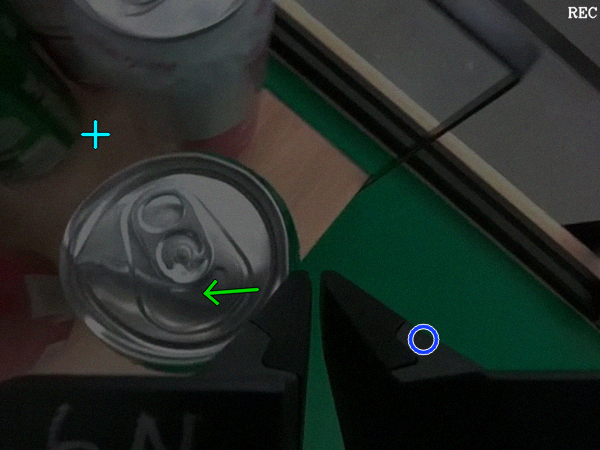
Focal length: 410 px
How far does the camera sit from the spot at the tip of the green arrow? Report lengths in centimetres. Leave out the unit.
11.0
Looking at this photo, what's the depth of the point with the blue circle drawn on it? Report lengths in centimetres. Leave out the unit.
7.0
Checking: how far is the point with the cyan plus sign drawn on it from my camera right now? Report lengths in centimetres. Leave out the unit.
21.8
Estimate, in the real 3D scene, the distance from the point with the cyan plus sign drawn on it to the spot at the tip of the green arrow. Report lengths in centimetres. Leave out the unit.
15.4
